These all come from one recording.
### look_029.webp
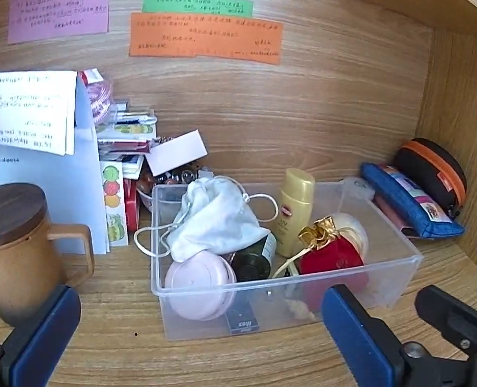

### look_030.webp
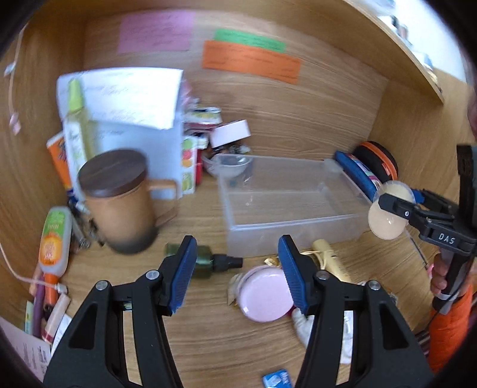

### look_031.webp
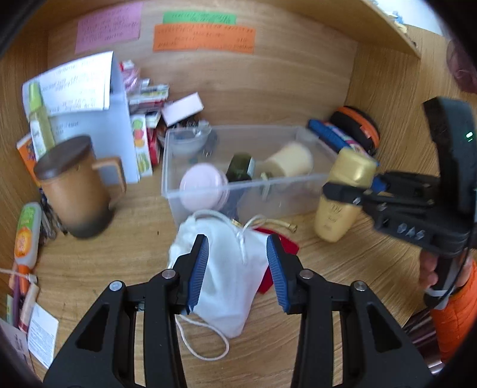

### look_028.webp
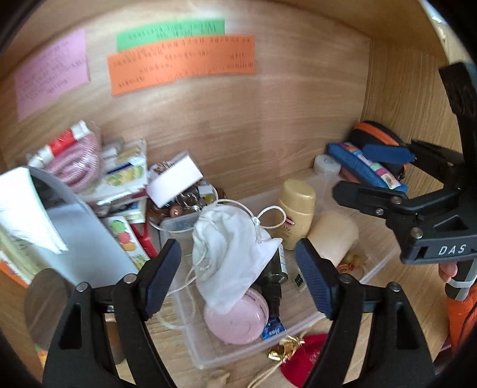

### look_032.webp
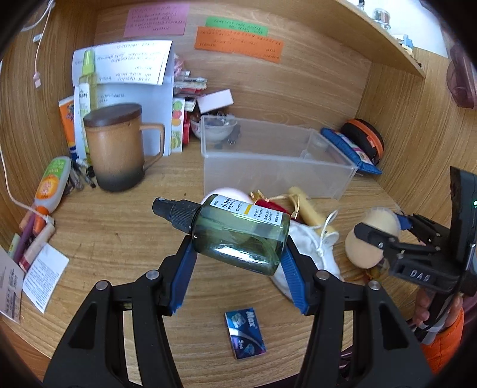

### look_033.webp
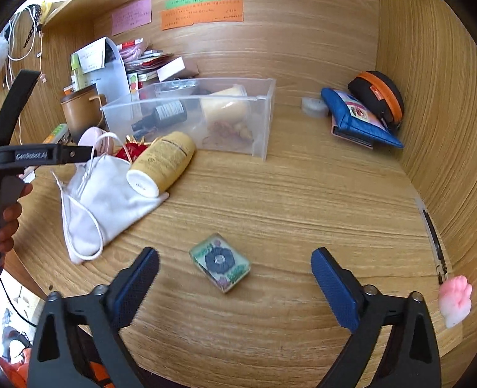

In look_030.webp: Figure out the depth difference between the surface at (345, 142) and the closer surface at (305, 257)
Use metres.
0.384
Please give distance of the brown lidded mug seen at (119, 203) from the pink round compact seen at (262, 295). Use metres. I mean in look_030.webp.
0.168
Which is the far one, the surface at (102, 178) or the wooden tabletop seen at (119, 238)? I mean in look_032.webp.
surface at (102, 178)
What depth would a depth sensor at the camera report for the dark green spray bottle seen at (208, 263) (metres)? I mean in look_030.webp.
0.182
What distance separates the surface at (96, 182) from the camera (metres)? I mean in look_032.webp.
0.237
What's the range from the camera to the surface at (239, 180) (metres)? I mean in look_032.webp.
0.248
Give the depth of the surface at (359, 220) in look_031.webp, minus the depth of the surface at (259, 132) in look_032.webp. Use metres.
-0.102
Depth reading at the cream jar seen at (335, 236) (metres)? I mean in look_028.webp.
0.192
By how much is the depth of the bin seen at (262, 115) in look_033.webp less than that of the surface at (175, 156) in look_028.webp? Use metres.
0.077
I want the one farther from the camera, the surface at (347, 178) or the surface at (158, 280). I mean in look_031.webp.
surface at (347, 178)
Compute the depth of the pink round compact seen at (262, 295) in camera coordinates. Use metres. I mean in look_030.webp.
0.158
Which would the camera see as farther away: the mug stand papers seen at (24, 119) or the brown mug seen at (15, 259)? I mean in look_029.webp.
mug stand papers
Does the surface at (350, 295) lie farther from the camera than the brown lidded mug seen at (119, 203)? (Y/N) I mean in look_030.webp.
N
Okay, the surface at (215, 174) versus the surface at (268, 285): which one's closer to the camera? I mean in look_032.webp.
surface at (268, 285)
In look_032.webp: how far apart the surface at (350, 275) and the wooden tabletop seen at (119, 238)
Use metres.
0.289
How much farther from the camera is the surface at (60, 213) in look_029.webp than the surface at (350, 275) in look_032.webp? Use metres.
0.097
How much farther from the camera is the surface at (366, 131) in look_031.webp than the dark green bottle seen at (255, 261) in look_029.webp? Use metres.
0.060
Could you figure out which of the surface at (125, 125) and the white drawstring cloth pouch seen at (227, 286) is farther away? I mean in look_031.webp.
surface at (125, 125)
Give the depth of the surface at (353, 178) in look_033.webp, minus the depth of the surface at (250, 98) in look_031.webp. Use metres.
-0.177
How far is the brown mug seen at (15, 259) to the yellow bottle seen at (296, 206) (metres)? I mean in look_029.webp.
0.270
